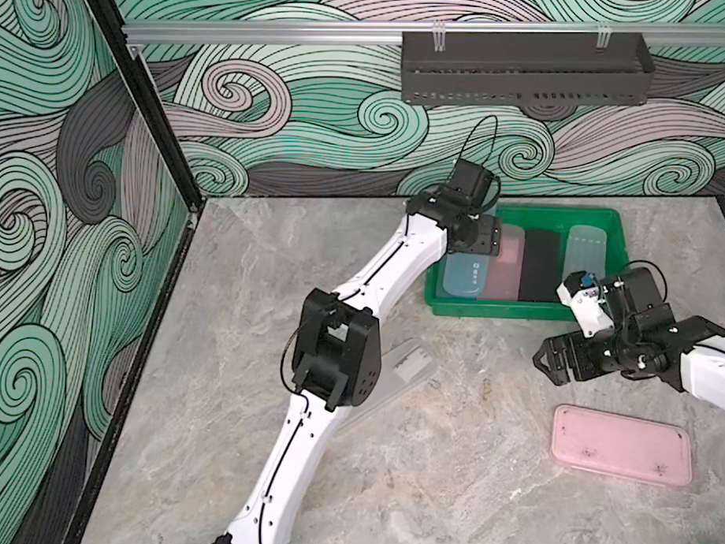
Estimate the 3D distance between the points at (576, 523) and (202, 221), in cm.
91.1
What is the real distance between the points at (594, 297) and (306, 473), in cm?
43.9
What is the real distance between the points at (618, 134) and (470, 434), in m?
0.661
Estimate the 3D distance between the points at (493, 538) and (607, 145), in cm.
77.4
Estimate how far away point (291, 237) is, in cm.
117.3
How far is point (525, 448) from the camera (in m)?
0.890
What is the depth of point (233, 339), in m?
1.017
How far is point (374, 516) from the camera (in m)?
0.828
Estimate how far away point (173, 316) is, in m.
1.045
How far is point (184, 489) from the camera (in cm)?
85.0
